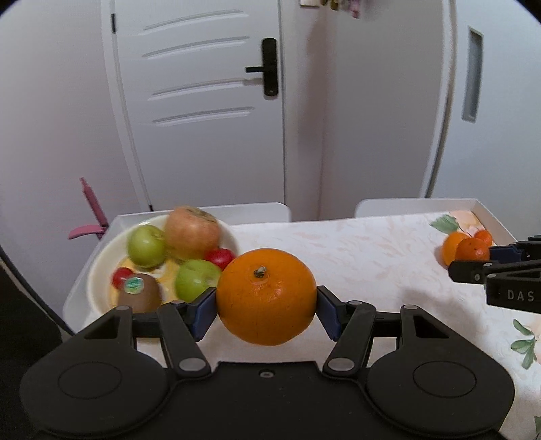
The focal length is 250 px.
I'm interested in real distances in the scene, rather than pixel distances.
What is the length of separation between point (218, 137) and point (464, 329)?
1.181 metres

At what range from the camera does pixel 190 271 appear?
0.235 metres

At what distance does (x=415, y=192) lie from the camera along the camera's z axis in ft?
1.523

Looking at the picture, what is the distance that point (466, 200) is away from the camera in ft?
1.200

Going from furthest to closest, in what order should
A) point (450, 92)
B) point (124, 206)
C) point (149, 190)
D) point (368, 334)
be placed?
point (149, 190) > point (124, 206) > point (450, 92) > point (368, 334)

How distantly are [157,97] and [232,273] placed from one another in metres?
1.183

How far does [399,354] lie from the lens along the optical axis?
0.198ft

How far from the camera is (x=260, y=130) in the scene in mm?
1121

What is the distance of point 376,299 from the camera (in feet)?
0.866

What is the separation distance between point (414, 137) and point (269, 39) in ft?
2.641

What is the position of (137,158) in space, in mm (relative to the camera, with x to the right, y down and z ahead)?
(-682, -397, 1153)

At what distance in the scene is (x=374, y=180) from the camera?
671mm

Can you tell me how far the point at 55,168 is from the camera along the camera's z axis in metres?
0.622

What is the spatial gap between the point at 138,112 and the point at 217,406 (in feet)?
4.276

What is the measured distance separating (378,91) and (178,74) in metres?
0.867

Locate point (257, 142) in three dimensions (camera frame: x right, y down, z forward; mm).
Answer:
(-50, -443, 1158)

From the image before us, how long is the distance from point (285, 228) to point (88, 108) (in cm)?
102.0

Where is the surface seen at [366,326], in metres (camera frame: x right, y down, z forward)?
(0.035, 0.033, 0.081)

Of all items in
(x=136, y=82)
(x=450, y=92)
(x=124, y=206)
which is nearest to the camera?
(x=450, y=92)

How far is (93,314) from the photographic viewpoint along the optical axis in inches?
9.54

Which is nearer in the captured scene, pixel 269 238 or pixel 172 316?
pixel 172 316

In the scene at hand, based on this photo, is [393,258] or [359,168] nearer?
[393,258]

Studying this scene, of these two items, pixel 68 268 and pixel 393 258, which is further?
pixel 68 268
